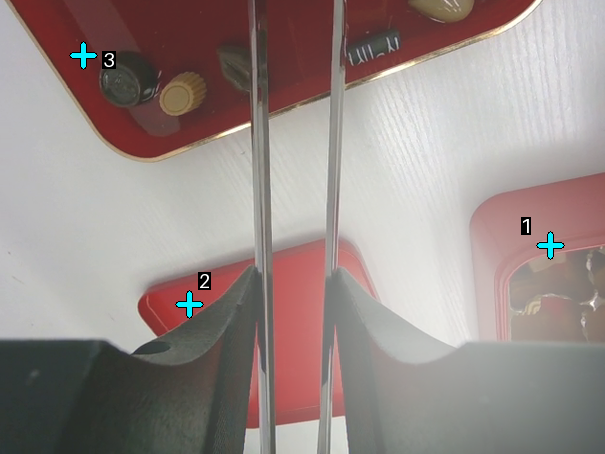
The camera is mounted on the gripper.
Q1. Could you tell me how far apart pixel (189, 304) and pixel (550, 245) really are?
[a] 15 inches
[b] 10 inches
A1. b

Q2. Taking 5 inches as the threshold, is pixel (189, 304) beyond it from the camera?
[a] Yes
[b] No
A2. a

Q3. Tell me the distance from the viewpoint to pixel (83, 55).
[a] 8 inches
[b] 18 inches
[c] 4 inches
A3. a

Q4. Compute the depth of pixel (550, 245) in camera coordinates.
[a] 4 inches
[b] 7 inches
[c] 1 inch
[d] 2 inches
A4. b

